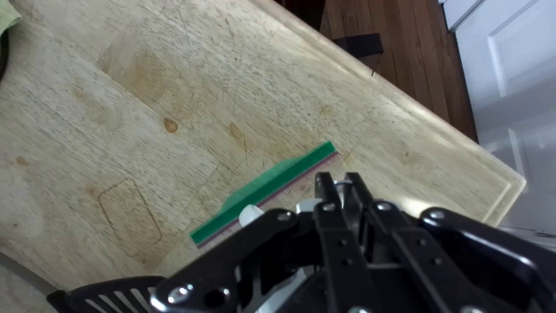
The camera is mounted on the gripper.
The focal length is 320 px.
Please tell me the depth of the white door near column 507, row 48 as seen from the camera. 103.9 cm.
